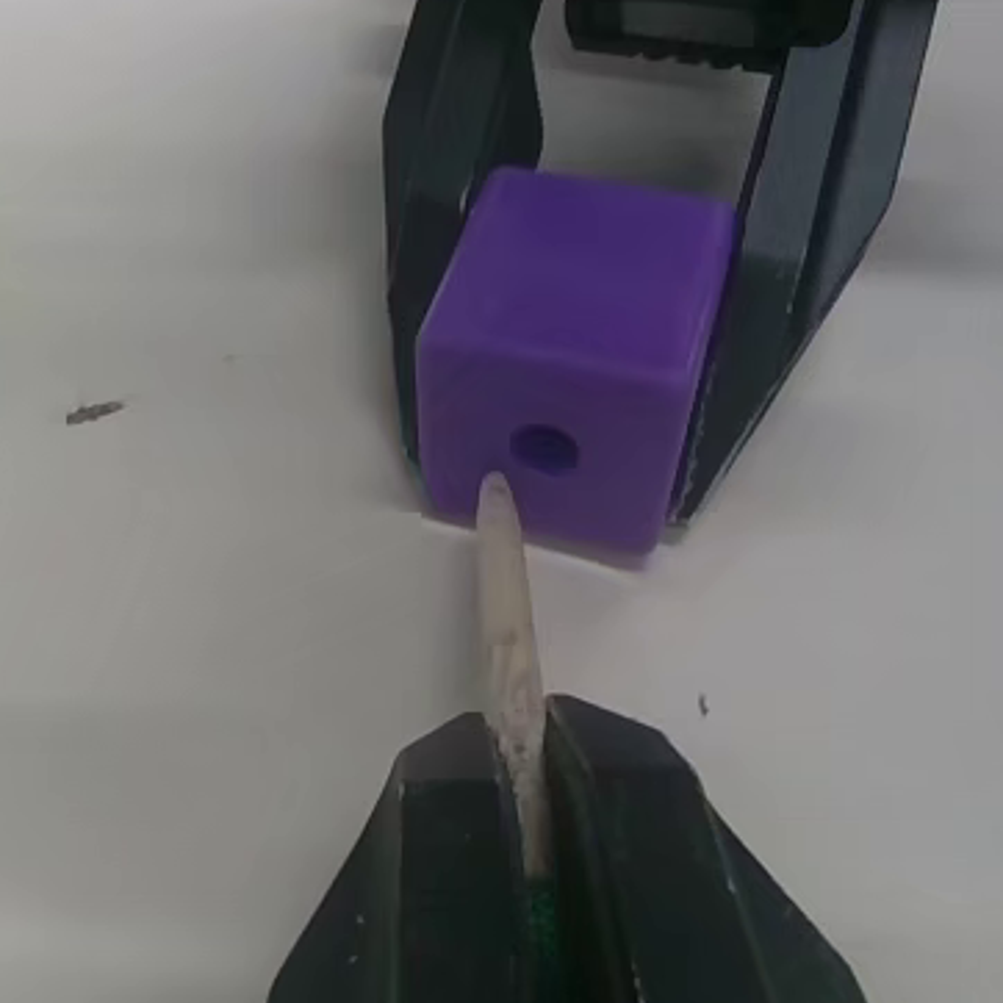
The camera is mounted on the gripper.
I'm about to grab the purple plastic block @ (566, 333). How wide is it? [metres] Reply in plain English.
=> Measured across, the purple plastic block @ (566, 333) comes to 0.027 m.
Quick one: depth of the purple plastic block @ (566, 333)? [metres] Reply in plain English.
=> In this image, the depth of the purple plastic block @ (566, 333) is roughly 0.105 m.
